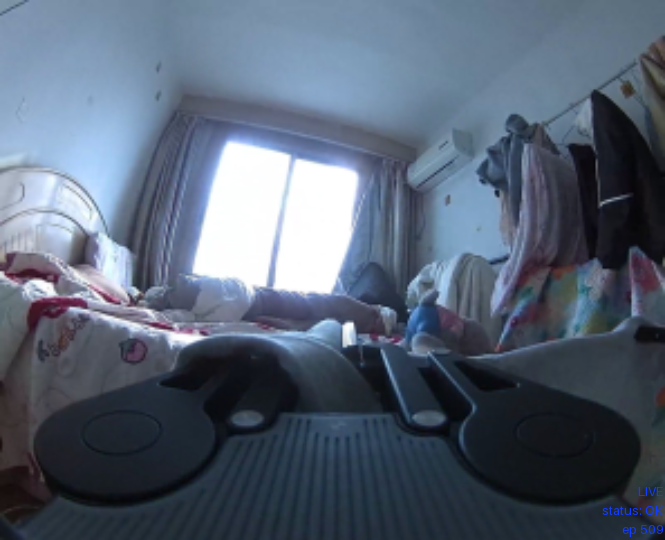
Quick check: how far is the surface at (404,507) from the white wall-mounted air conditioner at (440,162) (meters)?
3.1 m.

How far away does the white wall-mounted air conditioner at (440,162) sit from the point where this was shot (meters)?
2.9 m.

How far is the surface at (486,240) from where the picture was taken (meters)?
2.4 m.

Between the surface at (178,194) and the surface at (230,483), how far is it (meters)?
3.1 m.

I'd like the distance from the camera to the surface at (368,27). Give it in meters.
2.1 m.

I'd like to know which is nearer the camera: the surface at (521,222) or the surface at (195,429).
The surface at (195,429).

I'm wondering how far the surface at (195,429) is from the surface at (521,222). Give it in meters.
1.6 m.

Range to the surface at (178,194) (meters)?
2.6 m.

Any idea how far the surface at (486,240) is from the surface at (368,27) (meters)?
2.1 m.

